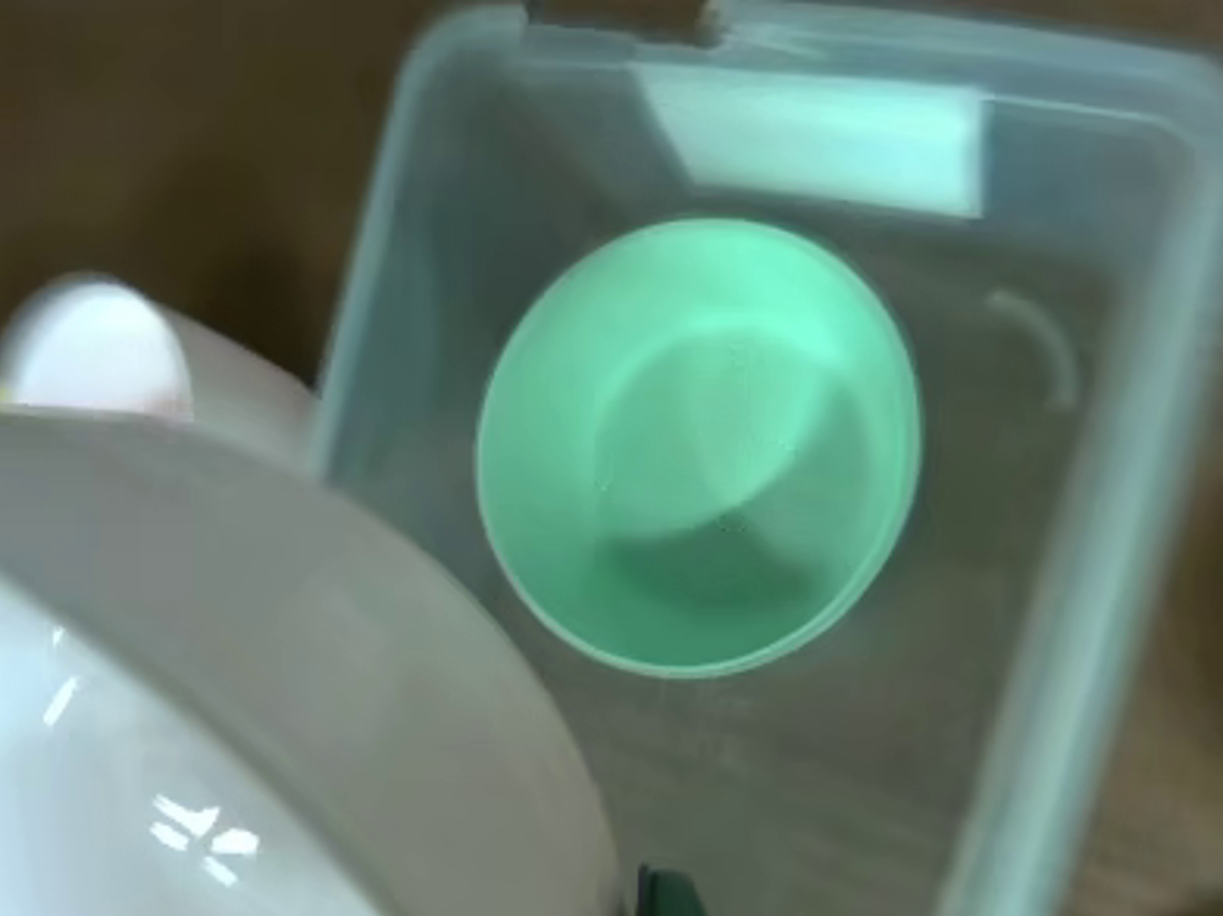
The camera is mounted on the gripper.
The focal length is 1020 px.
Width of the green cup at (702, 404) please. It's about 4.9 inches across.
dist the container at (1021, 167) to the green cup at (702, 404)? Somewhere around 4.6 inches.
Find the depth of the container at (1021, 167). 9.2 inches from the camera.
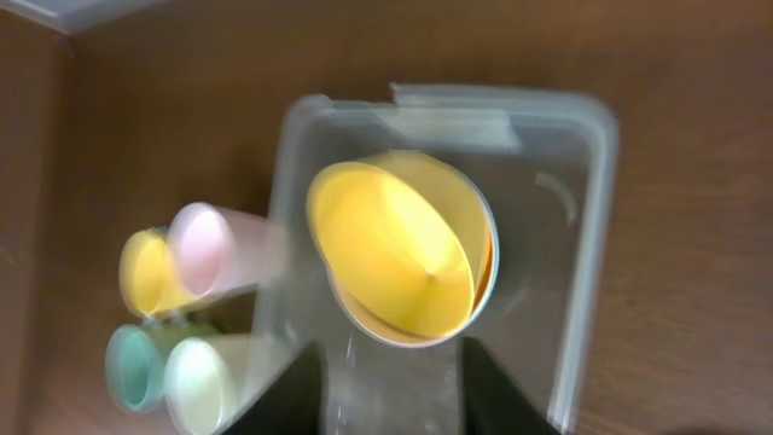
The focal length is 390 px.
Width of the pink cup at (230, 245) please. It's about 2.7 inches across.
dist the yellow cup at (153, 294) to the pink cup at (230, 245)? Somewhere around 5.3 inches.
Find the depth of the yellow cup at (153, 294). 15.0 inches from the camera.
